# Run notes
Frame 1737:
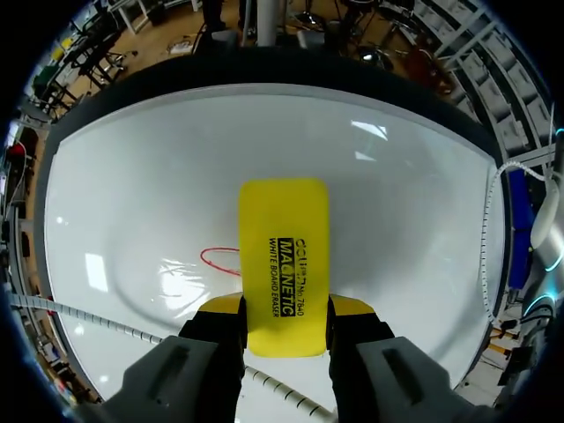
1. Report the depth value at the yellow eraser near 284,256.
3 inches
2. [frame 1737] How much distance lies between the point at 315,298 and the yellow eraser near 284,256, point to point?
1 inch
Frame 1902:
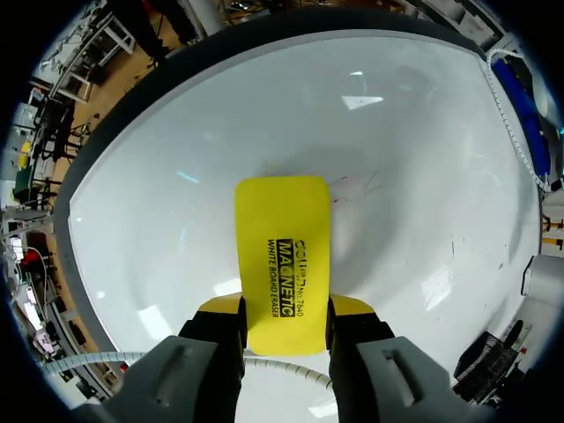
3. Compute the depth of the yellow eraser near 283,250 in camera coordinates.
3 inches
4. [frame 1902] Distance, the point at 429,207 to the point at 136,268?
10 inches
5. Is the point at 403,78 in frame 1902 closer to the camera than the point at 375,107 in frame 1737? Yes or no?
yes
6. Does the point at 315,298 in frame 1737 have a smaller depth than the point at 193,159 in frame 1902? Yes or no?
yes
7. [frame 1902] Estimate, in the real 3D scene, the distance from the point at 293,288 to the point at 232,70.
7 inches
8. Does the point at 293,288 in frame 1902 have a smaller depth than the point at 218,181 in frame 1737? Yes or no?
yes
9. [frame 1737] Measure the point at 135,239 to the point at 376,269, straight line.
8 inches
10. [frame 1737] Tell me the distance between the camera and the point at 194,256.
5 inches
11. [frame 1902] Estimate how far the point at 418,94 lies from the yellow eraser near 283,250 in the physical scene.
7 inches
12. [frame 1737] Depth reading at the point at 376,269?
5 inches
